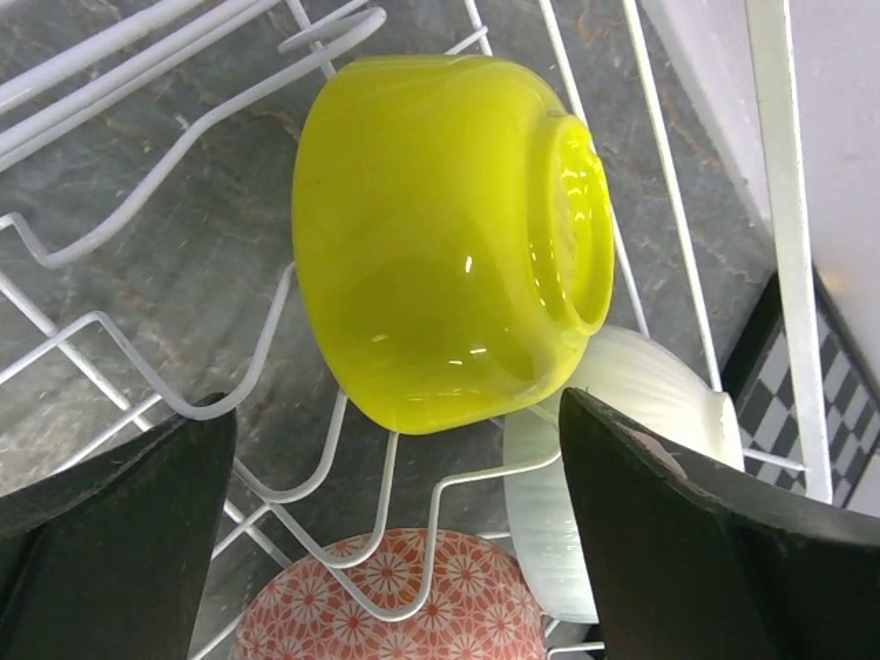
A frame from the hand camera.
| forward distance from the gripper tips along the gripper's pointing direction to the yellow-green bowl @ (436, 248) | 20 millimeters |
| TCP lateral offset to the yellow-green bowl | 10 millimeters to the right |
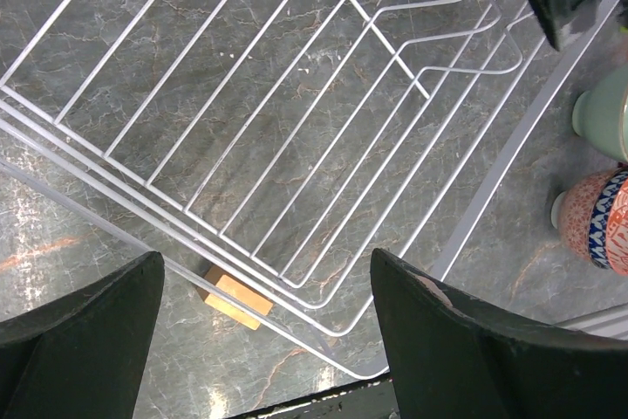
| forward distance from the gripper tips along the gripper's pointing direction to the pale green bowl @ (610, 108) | 241 millimeters |
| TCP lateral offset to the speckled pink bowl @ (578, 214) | 336 millimeters to the right |
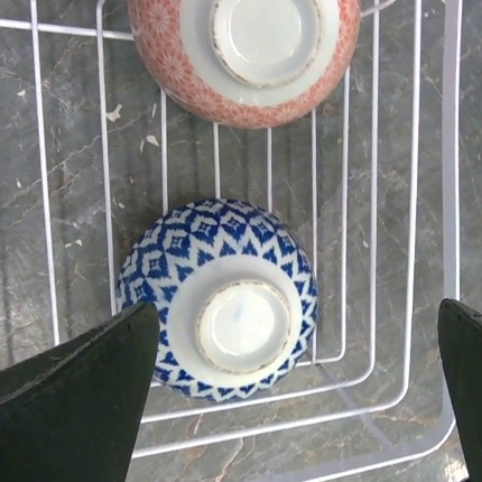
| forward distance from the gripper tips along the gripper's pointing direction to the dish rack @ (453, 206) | 85 millimeters |
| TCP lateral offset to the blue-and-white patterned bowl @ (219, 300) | 37 millimeters to the left |
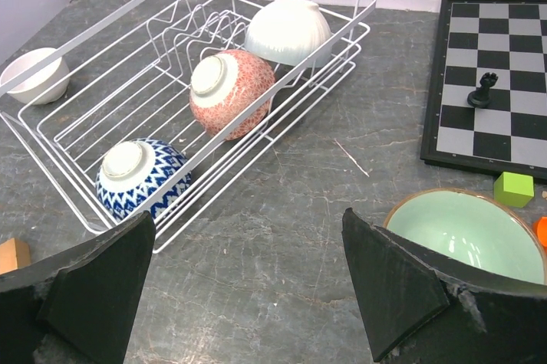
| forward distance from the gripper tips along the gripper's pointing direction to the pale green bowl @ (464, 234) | 67 millimeters |
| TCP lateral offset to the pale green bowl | 192 millimeters to the right |
